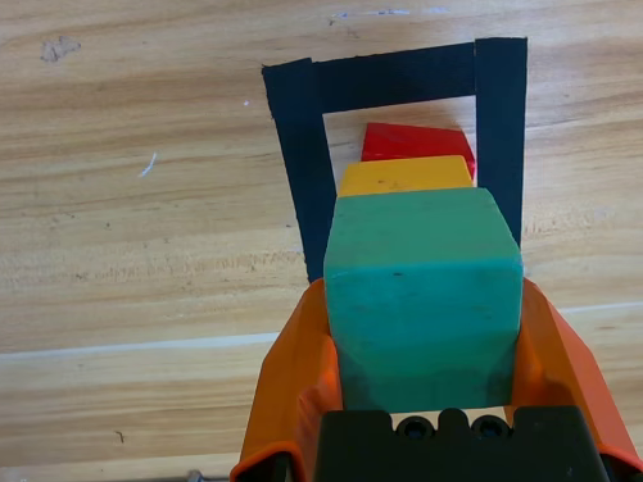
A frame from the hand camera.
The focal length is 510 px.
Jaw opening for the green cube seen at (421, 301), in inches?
1.6 inches
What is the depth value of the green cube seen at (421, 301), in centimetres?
10.8 centimetres
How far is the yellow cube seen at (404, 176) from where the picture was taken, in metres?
0.157 metres
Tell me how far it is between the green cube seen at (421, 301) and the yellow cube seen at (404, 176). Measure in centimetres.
6.1 centimetres
